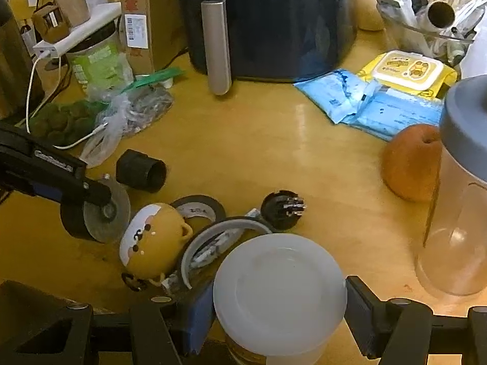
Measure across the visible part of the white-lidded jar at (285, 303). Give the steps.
Real size ≈ 4.7 cm
Edge pixels: (223, 327), (345, 281)
Apparent size = √((345 - 223)² + (327 - 281)²) = 130 px
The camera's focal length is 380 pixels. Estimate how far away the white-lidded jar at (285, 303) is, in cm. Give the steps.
Depth = focal length × real size / apparent size = 380 × 4.7 / 130 = 13.7 cm
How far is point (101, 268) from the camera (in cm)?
35.8
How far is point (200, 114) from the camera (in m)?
0.527
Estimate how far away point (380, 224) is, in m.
0.368
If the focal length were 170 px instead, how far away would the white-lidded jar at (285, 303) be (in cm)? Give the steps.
Depth = focal length × real size / apparent size = 170 × 4.7 / 130 = 6.1 cm
